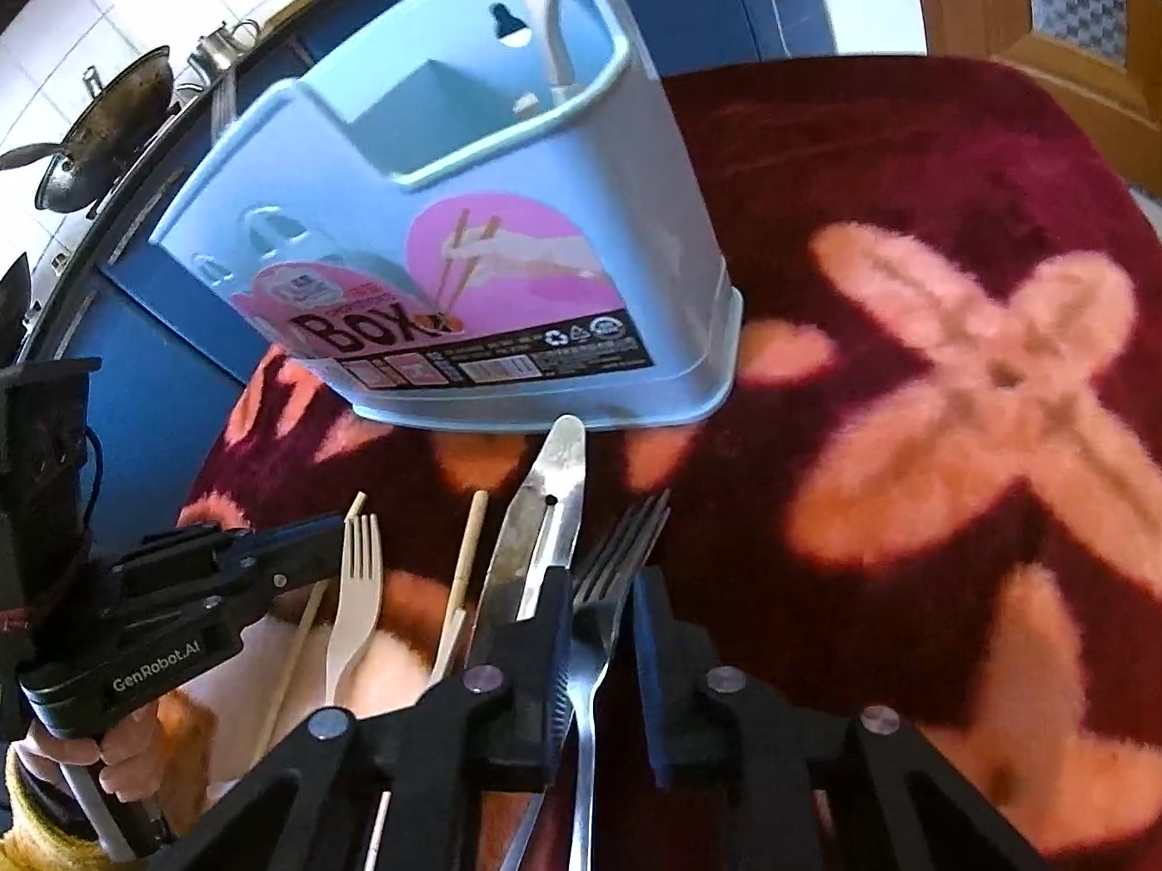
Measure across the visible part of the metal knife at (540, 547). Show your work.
Real size ≈ 2.2 cm
Edges: (499, 533), (570, 558)
Size in pixels = sqrt((570 - 499)^2 + (558 - 533)^2) = 75 px
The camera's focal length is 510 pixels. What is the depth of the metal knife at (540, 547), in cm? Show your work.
Distance from the camera = focal length * real size / size in pixels = 510 * 2.2 / 75 = 15.0 cm
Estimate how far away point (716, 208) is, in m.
0.201
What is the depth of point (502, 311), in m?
0.127
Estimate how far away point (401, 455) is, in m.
0.205
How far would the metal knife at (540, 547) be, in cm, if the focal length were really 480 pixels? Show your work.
Distance from the camera = focal length * real size / size in pixels = 480 * 2.2 / 75 = 14.1 cm
